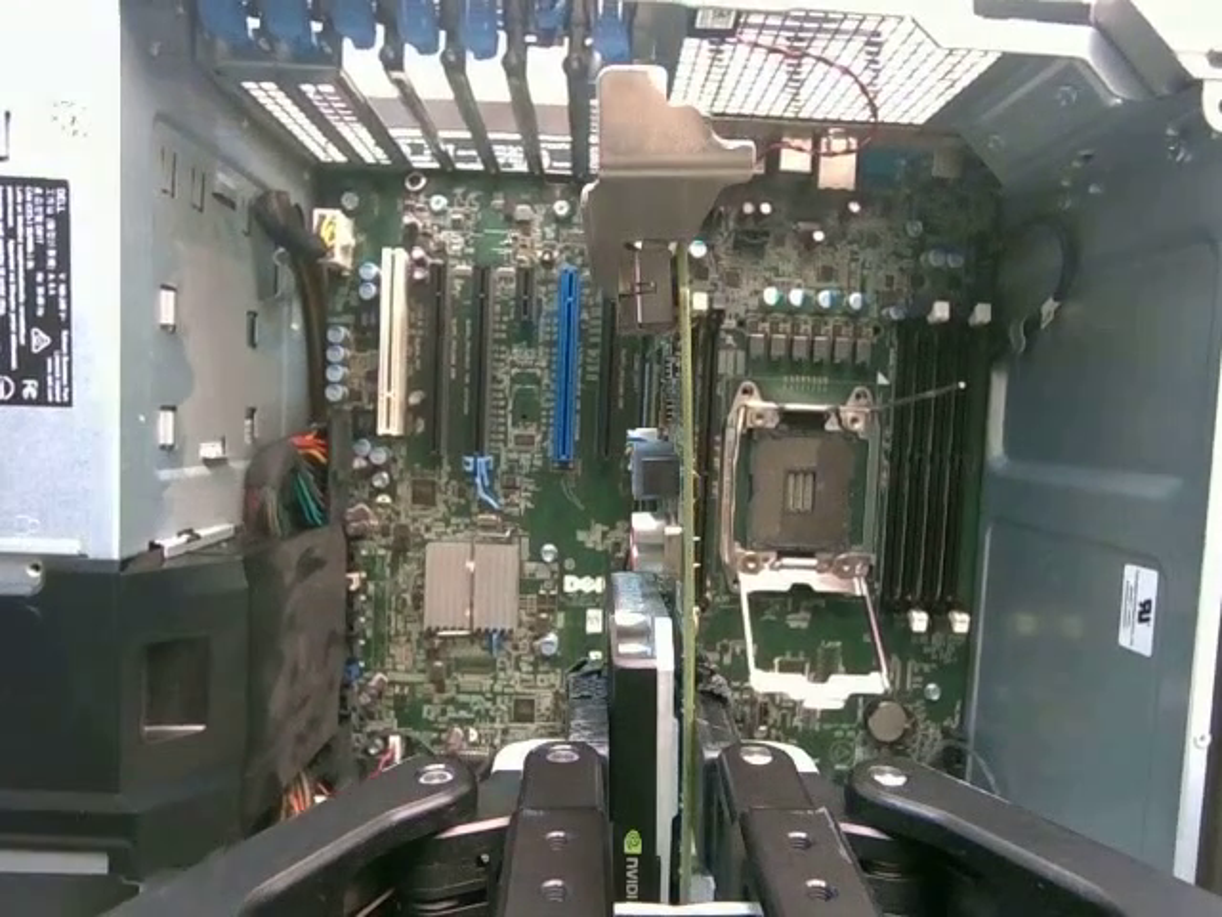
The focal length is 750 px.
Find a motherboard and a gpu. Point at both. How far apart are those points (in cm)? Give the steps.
Motherboard: at (497, 497), depth ≈ 36.5 cm
Gpu: at (648, 705), depth ≈ 12.3 cm
Gap in the image plane ≈ 6.5 cm
Depth gap = 36.5 - 12.3 = 24.2 cm
Total distance = √(gap in the image plane² + depth gap²) = √(6.5² + 24.2²) = 25.1 cm
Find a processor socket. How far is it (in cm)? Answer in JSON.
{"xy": [799, 490], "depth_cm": 36.7}
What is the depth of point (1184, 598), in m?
0.241
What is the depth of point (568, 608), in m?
0.370
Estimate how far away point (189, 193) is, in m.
0.250
